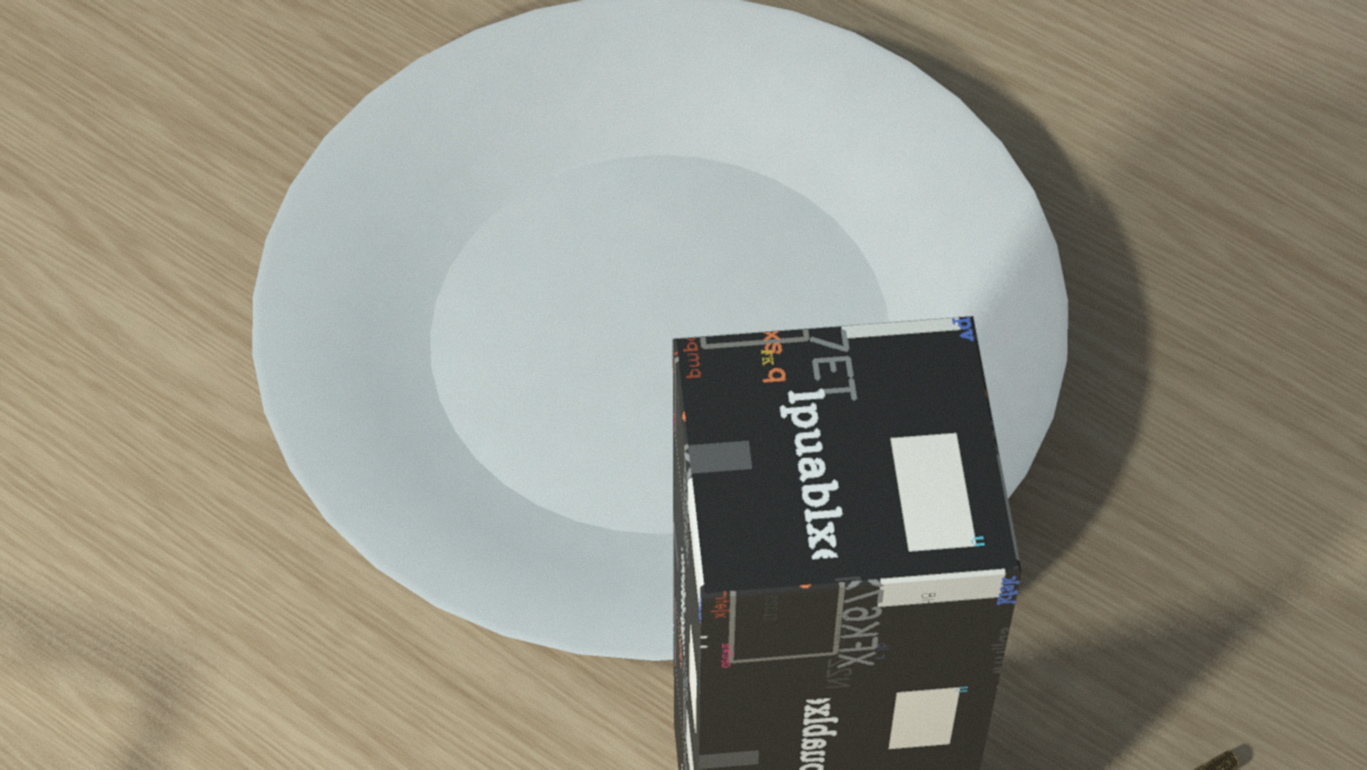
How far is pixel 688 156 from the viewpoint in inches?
35.73

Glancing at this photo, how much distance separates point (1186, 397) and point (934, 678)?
258 millimetres

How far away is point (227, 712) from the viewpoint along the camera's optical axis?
0.795 m

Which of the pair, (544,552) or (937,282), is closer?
(544,552)

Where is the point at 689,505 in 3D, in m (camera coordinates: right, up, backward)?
(0.001, -0.027, -0.606)

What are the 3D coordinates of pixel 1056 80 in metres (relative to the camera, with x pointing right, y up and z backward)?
(0.129, 0.106, -0.932)

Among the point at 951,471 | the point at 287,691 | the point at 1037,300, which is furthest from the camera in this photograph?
the point at 1037,300

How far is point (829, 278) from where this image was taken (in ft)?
2.886

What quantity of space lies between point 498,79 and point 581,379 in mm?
118

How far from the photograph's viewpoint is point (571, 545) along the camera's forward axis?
2.687 ft

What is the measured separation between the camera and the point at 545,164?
90.4cm

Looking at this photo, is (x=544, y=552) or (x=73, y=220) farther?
(x=73, y=220)

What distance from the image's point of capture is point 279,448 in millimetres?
847

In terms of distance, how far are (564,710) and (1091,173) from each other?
0.875ft

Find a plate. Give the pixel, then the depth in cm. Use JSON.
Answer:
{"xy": [571, 267], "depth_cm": 88.2}

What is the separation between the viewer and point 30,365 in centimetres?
86.4

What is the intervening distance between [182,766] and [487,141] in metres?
0.240

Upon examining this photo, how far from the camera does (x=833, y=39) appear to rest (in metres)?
0.911
